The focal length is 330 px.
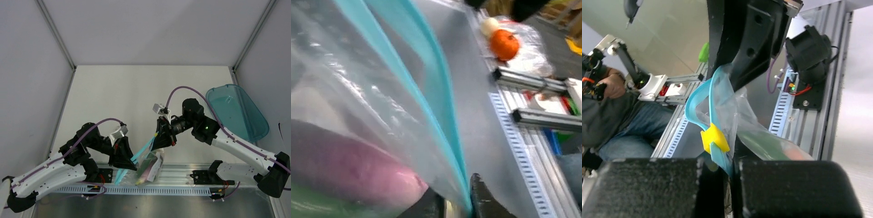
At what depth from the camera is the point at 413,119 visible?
0.365 feet

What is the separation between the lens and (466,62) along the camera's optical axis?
2.443ft

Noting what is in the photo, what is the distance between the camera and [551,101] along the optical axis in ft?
2.742

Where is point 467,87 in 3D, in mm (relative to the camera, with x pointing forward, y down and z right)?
(691, -45, 66)

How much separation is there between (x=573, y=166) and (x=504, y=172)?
22.0 centimetres

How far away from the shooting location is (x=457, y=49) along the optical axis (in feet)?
2.484

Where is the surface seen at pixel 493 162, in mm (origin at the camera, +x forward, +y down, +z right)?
(593, 100, 107)

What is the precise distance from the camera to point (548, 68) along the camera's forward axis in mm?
1056

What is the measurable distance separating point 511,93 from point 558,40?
9.962ft

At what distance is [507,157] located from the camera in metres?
0.620

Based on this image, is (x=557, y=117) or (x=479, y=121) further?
(x=557, y=117)

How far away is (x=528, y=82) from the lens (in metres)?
0.800

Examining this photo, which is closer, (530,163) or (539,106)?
(530,163)

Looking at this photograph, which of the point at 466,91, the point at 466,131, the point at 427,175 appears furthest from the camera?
the point at 466,91

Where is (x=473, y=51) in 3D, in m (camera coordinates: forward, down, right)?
(0.788, -0.134, 0.089)

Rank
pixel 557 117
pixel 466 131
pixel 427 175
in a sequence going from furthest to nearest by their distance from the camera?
pixel 557 117 → pixel 466 131 → pixel 427 175

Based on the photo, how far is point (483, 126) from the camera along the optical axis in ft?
2.100

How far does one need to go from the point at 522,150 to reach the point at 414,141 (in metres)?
0.581

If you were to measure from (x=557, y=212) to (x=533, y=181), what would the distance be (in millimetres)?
72

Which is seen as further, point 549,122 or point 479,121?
point 549,122

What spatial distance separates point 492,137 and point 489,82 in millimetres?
159

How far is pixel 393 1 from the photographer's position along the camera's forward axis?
0.115 m

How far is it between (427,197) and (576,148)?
201.4 cm
